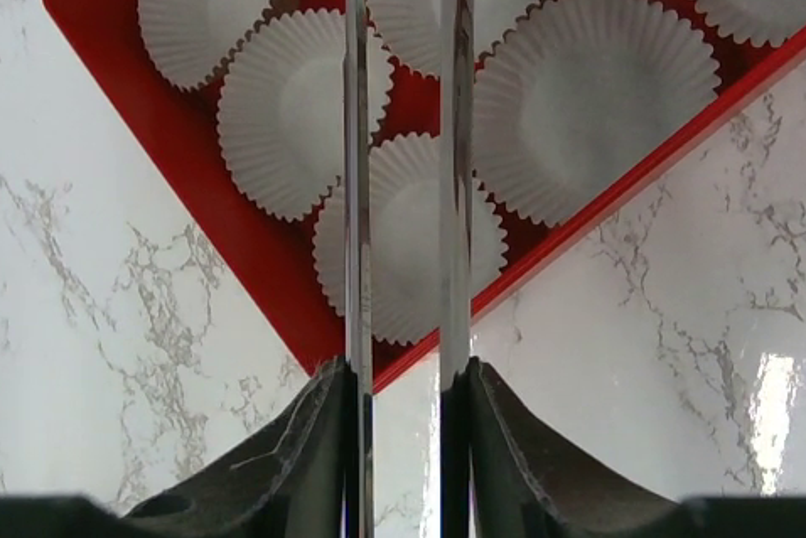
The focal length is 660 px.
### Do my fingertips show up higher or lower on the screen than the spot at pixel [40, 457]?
In the picture, the fingertips appear higher than the spot at pixel [40, 457].

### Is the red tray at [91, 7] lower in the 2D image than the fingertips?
No.

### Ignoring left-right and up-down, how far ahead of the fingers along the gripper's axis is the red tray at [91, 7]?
About 168 millimetres along the axis.

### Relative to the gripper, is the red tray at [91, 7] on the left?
yes

